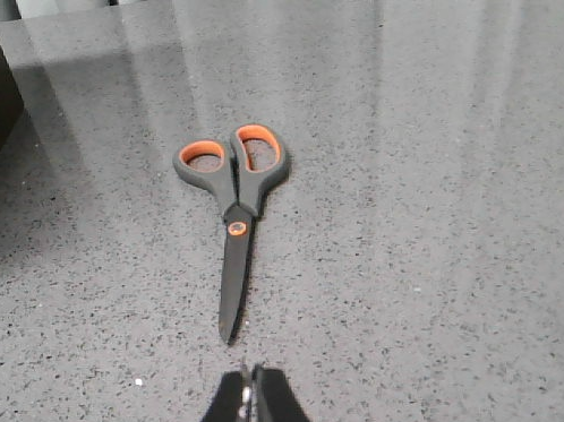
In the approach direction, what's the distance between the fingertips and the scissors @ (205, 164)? roughly 29.7 centimeters
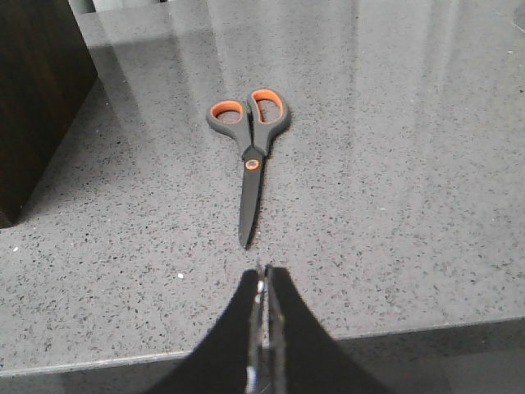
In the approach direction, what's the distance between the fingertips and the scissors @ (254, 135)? roughly 24.8 centimeters
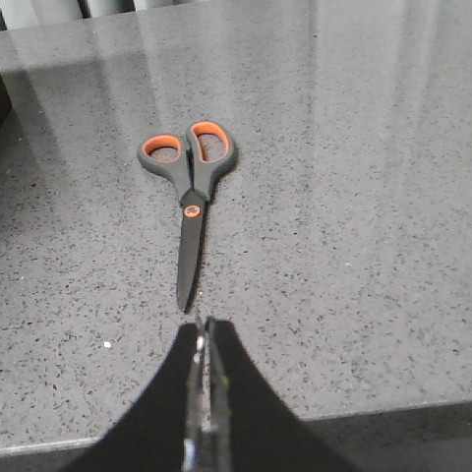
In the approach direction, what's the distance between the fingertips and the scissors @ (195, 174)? roughly 24.9 centimeters
